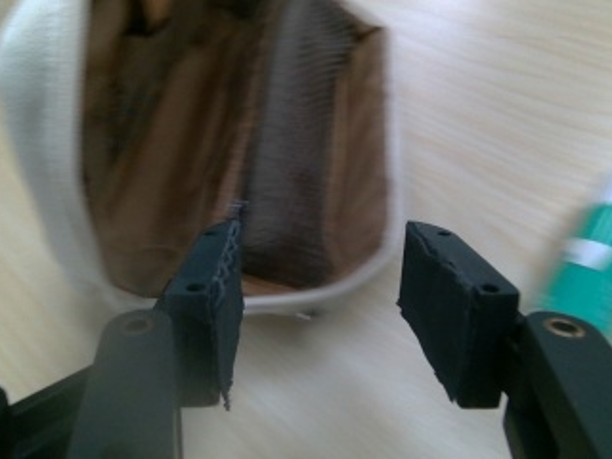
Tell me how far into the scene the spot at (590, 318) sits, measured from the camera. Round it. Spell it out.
Fourteen centimetres
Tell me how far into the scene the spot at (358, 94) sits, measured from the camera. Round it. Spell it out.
Twenty-three centimetres
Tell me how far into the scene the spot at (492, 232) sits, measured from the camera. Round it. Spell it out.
Nineteen centimetres
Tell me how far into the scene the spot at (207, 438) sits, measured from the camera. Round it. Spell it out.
Fourteen centimetres
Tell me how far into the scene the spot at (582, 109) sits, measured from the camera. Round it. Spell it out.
Twenty-three centimetres
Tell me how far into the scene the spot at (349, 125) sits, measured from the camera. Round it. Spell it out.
Twenty-two centimetres
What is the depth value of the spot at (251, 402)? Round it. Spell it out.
Fifteen centimetres
